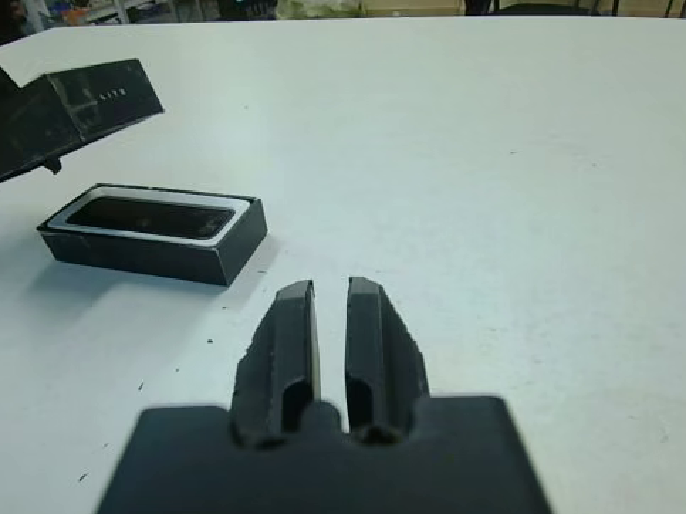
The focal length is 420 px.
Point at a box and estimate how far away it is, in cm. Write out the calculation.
Pixel: (149, 230)
Edge pixels: (48, 220), (258, 243)
Span in pixels = sqrt((258 - 48)**2 + (243 - 220)**2) = 211 px
Actual span ~ 10.9 cm
Distance = focal length * actual span / span in pixels = 420 * 10.9 / 211 = 21.7 cm
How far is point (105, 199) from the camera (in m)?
0.23
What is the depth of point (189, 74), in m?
0.47
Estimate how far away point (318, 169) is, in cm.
28.2
